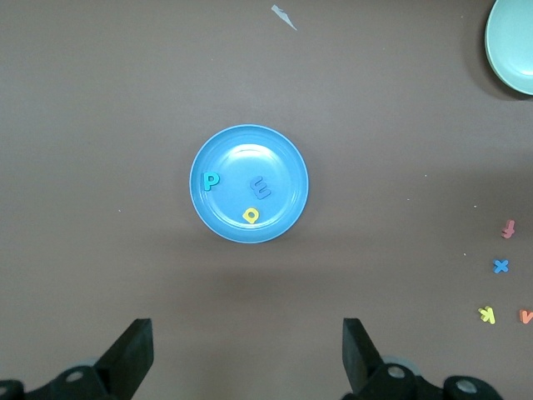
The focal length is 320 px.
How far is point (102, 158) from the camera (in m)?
0.550
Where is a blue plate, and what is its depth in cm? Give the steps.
Position in the image: (248, 183)
Edge pixels: (190, 184), (307, 184)
Size in pixels = 307 - 190 = 117 px
Physical size: about 19.5 cm
Depth = focal length * physical size / size in pixels = 320 * 19.5 / 117 = 53.3 cm
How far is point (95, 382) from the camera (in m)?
0.100
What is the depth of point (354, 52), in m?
0.533
